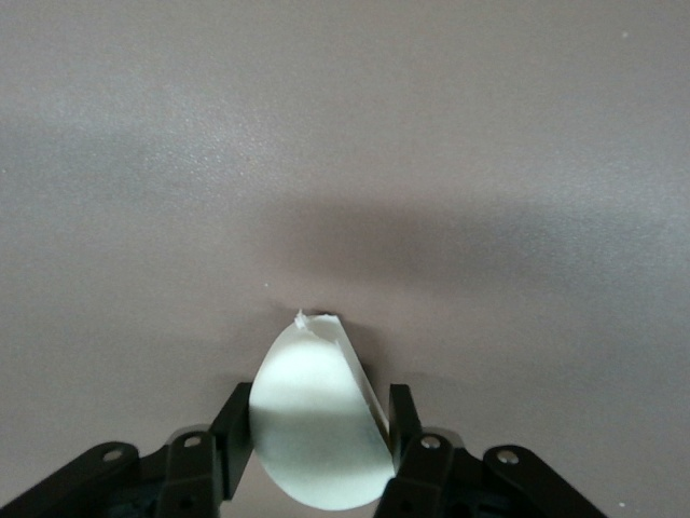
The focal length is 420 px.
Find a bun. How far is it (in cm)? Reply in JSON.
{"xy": [317, 433], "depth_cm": 13.6}
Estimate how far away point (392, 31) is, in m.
0.145
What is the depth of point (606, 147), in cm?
15.2
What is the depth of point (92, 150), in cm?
15.1
